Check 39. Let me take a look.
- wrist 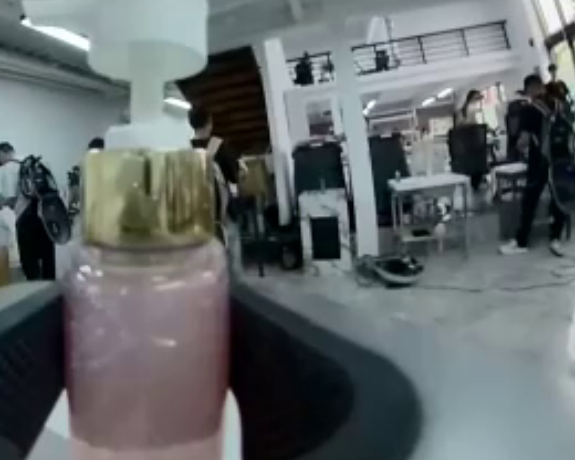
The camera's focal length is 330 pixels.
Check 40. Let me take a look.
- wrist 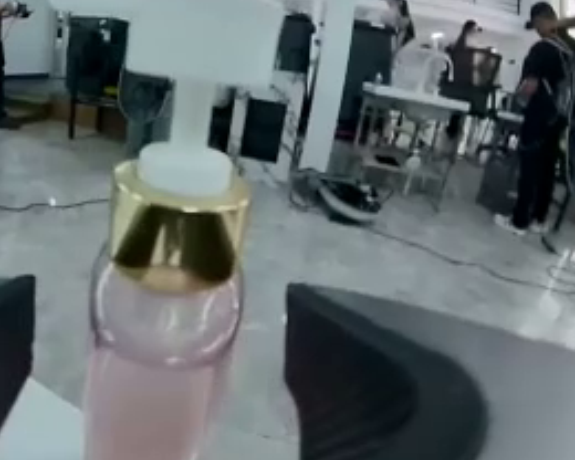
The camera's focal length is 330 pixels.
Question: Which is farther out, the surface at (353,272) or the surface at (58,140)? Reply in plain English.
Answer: The surface at (58,140) lies farther out.

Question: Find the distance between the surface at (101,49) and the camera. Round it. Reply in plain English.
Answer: Roughly 252 cm.

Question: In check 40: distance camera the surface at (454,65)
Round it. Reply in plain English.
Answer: Roughly 282 cm from the viewpoint.

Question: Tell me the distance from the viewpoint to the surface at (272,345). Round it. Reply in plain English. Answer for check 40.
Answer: Looks like 120 cm.

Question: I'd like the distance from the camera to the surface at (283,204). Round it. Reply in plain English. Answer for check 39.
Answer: I'd say 425 cm.

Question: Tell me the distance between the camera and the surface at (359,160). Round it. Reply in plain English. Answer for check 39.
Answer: Approximately 372 cm.

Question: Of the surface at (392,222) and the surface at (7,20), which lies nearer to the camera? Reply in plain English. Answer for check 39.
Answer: The surface at (7,20) is closer to the camera.

